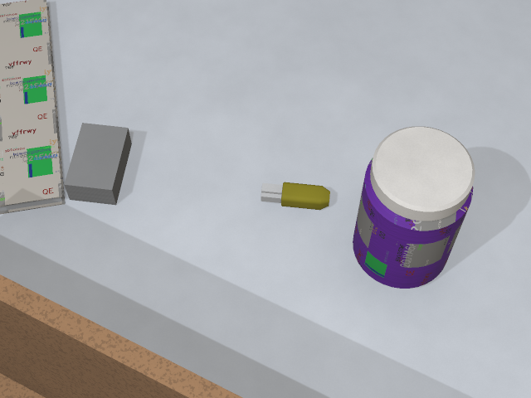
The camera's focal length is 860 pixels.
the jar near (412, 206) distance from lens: 50.6 cm
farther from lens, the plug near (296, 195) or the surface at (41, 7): the surface at (41, 7)
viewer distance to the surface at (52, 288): 59.5 cm
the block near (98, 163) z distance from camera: 62.3 cm
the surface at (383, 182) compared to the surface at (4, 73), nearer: the surface at (383, 182)
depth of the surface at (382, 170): 51.9 cm
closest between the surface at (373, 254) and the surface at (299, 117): the surface at (373, 254)
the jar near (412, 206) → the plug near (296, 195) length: 13.0 cm
